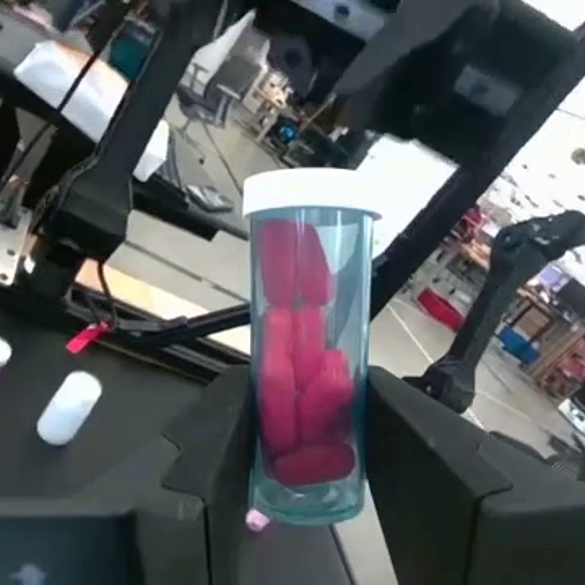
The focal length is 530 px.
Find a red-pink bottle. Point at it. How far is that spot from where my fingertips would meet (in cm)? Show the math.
Where the fingertips would meet: at (307, 389), depth ≈ 11.0 cm
Red-pink bottle: at (303, 372), depth ≈ 9.4 cm
Forward = object depth − fingertip depth = 9.4 − 11.0 = -1.6 cm
Right of the fingertips ≈ -0.2 cm
Down from the fingertips ≈ -0.6 cm
Total distance = √(forward² + right² + down²) = √((-1.6)² + (-0.2)² + (-0.6)²) = 1.7 cm
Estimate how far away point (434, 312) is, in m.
5.75
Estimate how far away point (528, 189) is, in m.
4.63
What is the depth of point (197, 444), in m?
0.07
